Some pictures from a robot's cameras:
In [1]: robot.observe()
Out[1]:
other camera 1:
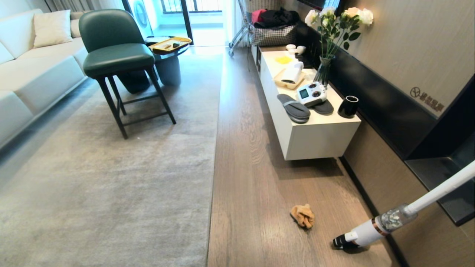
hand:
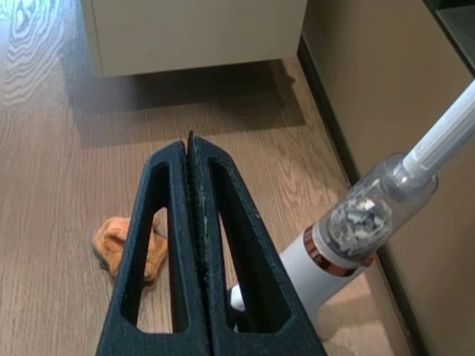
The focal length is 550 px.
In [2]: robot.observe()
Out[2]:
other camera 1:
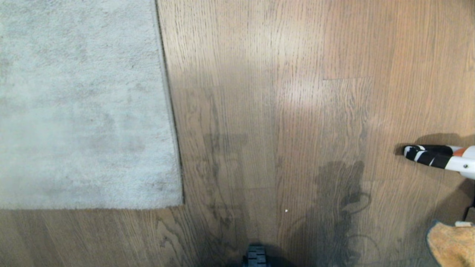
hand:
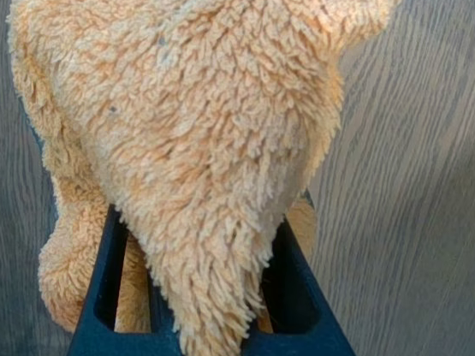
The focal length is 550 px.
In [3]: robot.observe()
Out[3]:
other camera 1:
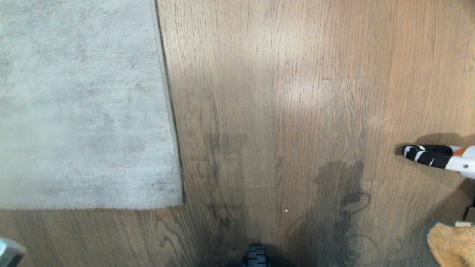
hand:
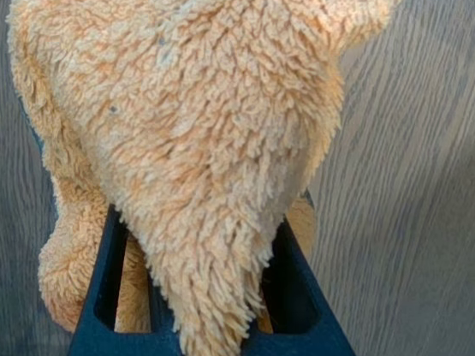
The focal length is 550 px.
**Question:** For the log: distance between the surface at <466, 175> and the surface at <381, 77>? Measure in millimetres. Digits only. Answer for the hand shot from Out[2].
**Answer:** 120

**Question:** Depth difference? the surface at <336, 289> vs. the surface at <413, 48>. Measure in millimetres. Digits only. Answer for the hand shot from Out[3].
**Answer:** 84

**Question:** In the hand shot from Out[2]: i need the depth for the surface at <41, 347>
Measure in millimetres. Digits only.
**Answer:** 491

